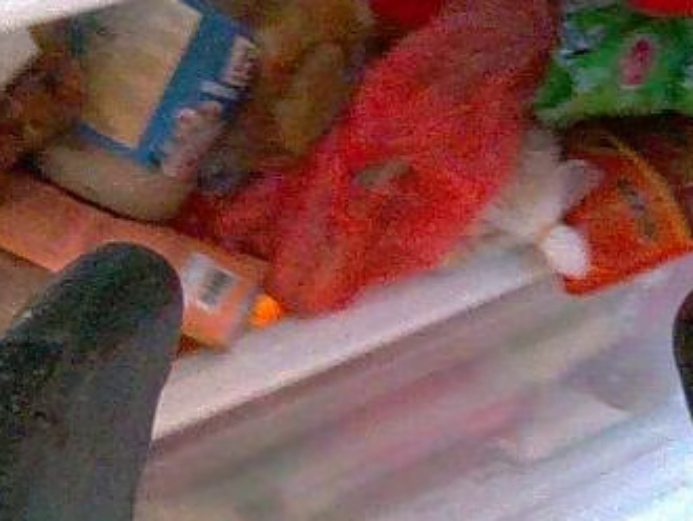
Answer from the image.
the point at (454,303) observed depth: 401 millimeters
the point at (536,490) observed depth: 587 millimeters
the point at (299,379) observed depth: 398 millimeters
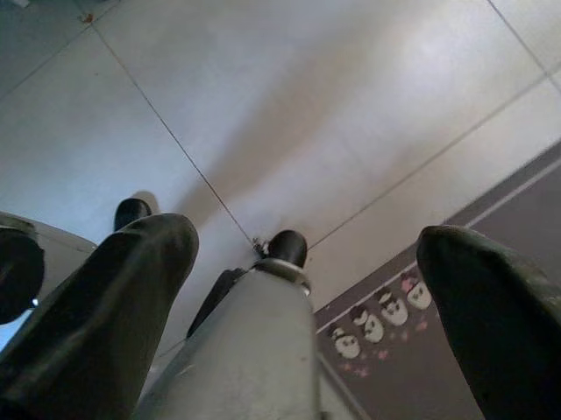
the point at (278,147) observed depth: 616 millimeters
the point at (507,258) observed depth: 71 millimeters
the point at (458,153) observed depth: 594 millimeters
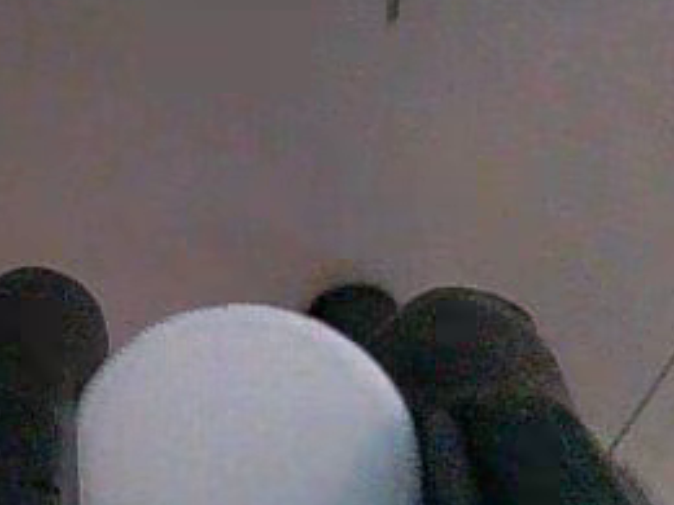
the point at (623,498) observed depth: 74 millimeters
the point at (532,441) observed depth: 78 millimeters
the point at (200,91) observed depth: 649 millimeters
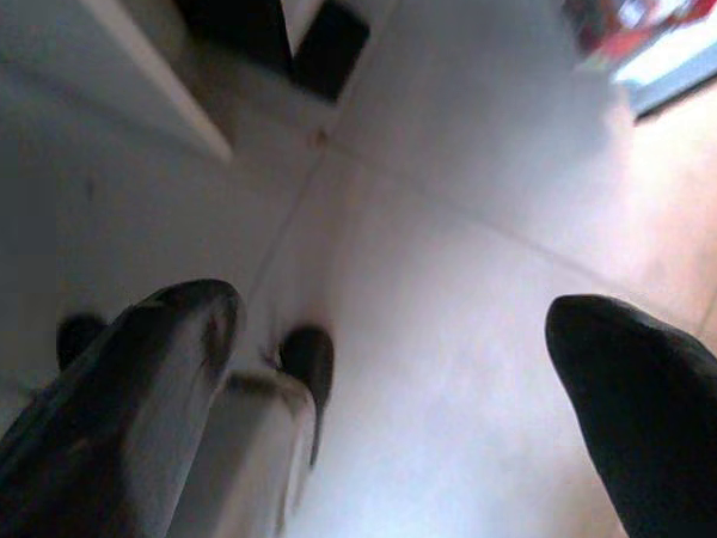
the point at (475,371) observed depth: 652 millimeters
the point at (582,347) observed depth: 89 millimeters
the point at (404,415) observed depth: 650 millimeters
